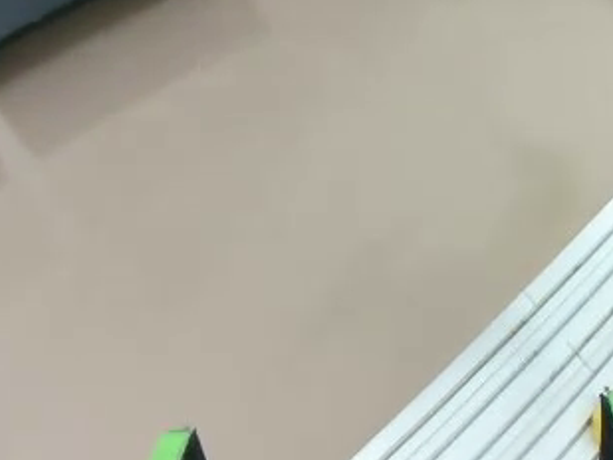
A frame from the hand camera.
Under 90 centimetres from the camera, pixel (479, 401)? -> Yes
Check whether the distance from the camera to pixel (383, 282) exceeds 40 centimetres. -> Yes
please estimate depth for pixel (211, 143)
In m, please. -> 0.53 metres
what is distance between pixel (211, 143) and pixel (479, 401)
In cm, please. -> 34 centimetres
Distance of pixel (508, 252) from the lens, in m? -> 0.55 metres
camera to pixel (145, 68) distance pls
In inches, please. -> 21 inches
